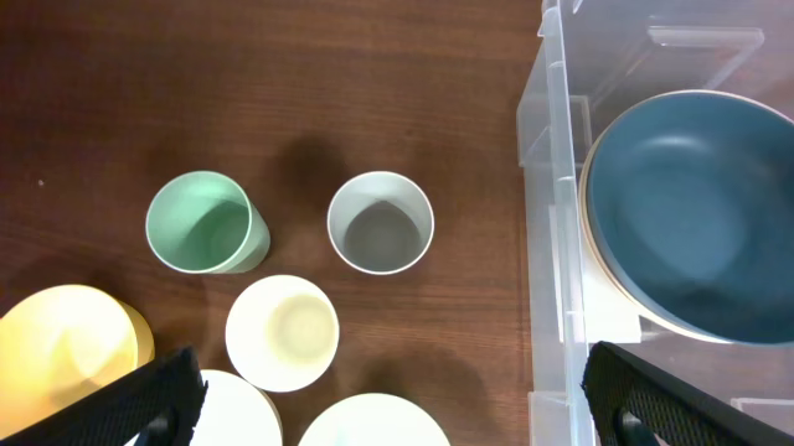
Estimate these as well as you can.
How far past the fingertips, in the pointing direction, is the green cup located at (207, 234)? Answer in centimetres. 25.0 centimetres
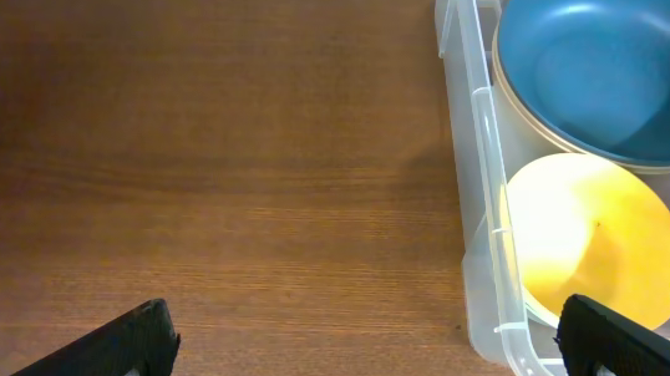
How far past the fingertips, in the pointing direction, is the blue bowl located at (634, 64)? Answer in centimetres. 30.4 centimetres
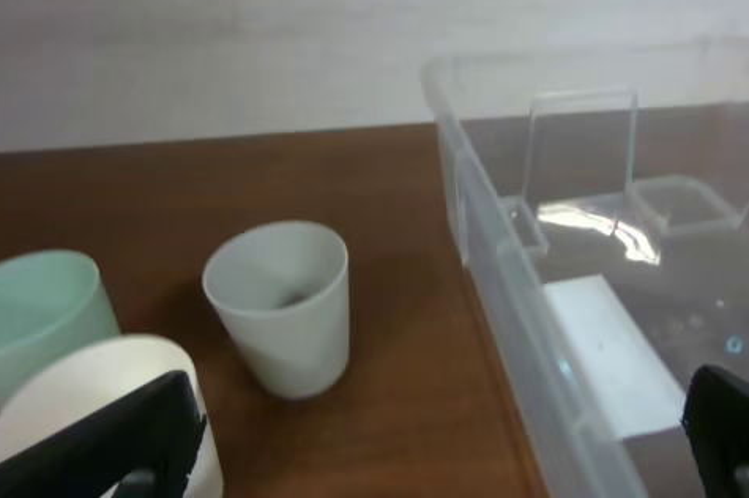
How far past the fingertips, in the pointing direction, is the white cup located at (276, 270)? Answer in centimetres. 20.1 centimetres
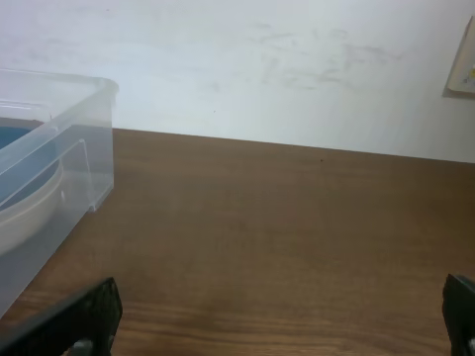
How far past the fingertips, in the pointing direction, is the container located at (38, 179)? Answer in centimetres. 16.8 centimetres
